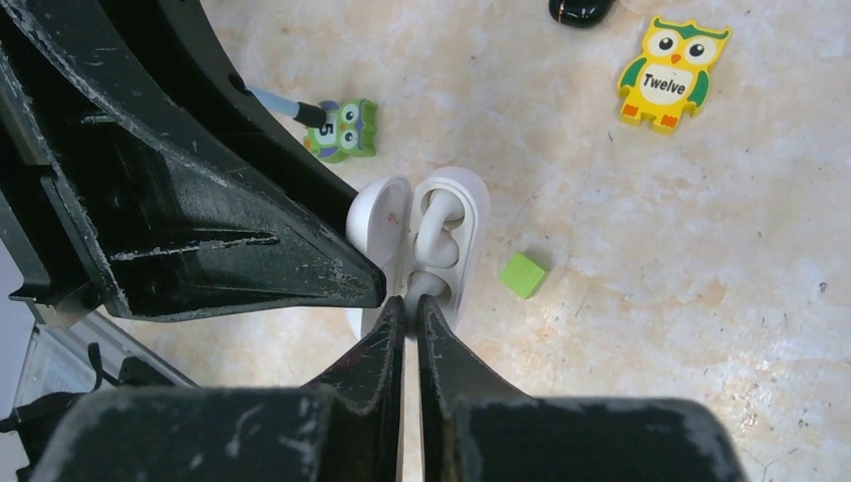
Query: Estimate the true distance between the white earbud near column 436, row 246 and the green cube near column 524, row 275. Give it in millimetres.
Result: 185 mm
